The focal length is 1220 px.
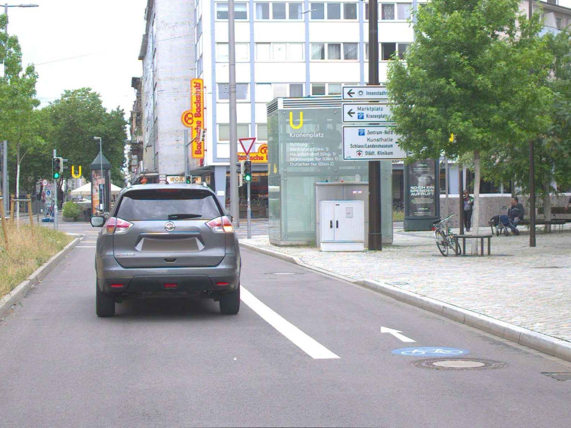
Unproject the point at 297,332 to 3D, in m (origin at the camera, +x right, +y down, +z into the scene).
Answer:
(0.14, 1.35, 14.06)

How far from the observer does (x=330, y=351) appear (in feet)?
40.1

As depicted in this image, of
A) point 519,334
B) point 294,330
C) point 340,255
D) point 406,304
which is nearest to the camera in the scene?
point 519,334

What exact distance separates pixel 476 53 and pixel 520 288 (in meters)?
11.6

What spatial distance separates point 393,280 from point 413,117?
27.3 feet

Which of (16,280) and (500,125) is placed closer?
(16,280)

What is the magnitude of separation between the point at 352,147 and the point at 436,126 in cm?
713

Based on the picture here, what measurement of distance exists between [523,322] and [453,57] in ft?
51.4

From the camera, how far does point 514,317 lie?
14.3 metres

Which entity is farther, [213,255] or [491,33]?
[491,33]

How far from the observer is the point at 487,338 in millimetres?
13469

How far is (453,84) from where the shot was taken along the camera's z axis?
28.3 m

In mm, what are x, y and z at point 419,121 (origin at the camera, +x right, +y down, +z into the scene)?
(3213, -2207, 29363)

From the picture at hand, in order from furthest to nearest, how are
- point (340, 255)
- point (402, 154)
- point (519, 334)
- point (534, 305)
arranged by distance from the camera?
point (402, 154), point (340, 255), point (534, 305), point (519, 334)

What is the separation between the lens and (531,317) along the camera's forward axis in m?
14.3

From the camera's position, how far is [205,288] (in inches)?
567

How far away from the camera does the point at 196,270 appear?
1436 cm

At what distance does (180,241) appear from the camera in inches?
561

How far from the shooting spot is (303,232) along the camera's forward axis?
3603cm

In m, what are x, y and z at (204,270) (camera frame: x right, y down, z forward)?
(-0.95, 0.66, 14.34)

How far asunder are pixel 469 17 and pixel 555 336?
1693 centimetres

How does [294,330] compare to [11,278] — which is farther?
[11,278]

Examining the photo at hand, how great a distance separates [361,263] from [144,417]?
63.0ft
